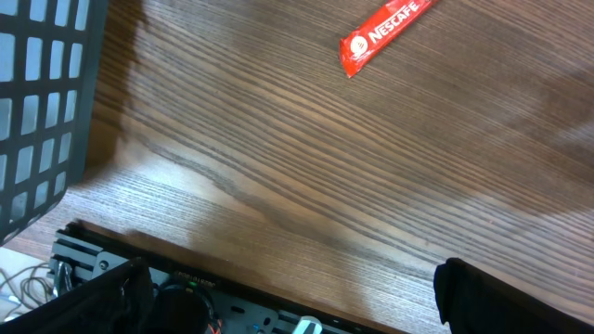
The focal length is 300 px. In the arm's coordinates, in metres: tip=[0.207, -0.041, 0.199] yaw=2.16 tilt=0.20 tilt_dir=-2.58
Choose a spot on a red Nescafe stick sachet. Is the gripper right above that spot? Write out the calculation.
Red Nescafe stick sachet: at (401, 15)
Where the gripper would land: (296, 146)
Offset right in the image ≈ 0.091 m
Offset up in the image ≈ 0.121 m
Image right, in the arm's axes = (cos(yaw), sin(yaw)) = (cos(2.16), sin(2.16)) = (-0.556, 0.831)
Image up, in the arm's axes = (-sin(yaw), cos(yaw)) = (-0.831, -0.556)
Move = offset right × image right + offset up × image up = 0.091 × (-0.556, 0.831) + 0.121 × (-0.831, -0.556) = (-0.151, 0.008) m
Target = tip + move = (0.207, -0.041) + (-0.151, 0.008) = (0.056, -0.033) m
Length of the move = √((-0.151)² + 0.008²) = 0.151 m
Lined up (within 0.02 m)? 0.151 ≥ 0.02, so no
